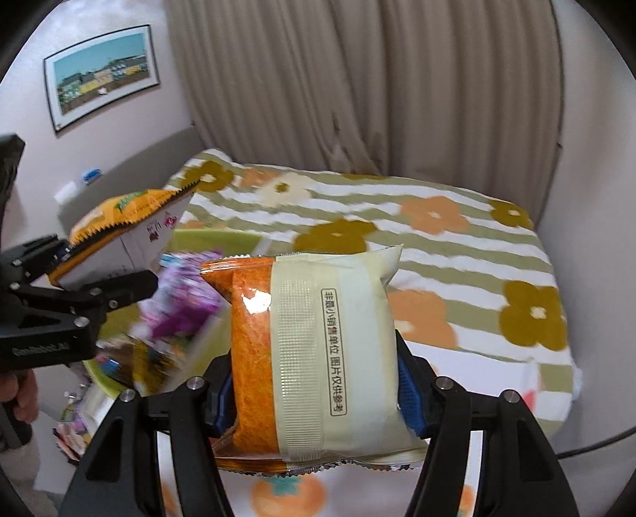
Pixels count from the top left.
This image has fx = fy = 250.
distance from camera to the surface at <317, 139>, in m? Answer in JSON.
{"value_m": 1.245}
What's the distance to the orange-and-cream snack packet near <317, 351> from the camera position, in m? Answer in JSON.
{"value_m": 0.080}
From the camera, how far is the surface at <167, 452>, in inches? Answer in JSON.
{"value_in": 8.7}
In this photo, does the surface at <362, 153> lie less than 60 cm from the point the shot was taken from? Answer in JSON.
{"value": false}
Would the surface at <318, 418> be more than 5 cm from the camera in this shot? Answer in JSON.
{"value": true}
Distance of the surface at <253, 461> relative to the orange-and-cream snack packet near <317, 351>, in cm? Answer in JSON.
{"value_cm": 5.5}
